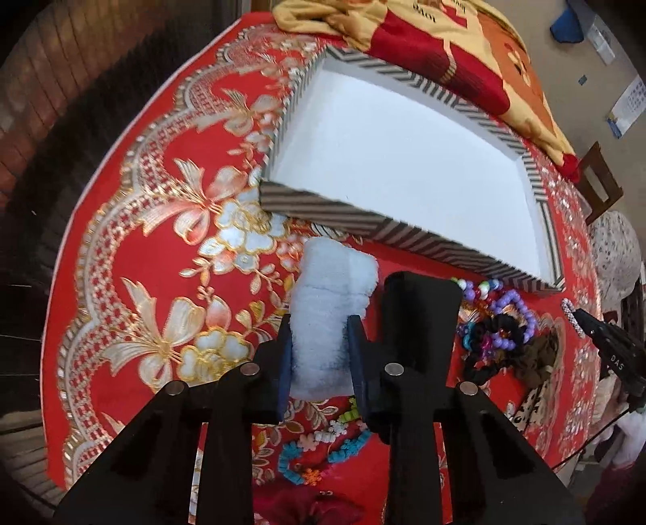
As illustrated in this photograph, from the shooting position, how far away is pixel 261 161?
18.2cm

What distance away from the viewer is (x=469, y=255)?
0.525ft

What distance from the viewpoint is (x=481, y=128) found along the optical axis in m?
0.26

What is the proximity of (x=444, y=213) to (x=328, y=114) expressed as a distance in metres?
0.14

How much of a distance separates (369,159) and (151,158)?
19.2 centimetres

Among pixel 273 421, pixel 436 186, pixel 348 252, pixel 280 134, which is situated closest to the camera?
pixel 273 421

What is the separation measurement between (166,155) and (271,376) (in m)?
0.20

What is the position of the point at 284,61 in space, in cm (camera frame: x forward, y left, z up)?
(23.5, 4.4, 25.6)

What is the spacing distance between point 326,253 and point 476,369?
0.523ft

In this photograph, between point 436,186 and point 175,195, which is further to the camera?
point 436,186

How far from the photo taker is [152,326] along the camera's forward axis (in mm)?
132

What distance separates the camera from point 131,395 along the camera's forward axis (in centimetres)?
11.4

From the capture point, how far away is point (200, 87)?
19.7cm

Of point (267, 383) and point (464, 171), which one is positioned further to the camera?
point (464, 171)

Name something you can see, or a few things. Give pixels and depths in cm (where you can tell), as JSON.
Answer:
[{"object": "fluffy pale-blue band", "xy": [326, 299]}, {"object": "red floral tablecloth", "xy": [134, 225], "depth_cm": 14.6}, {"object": "striped tray", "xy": [362, 220], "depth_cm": 15.2}]

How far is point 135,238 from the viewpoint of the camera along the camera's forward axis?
0.14 m

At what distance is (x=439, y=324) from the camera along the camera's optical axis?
0.13 m

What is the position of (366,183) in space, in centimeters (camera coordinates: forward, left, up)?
(19.3, -3.8, 6.6)
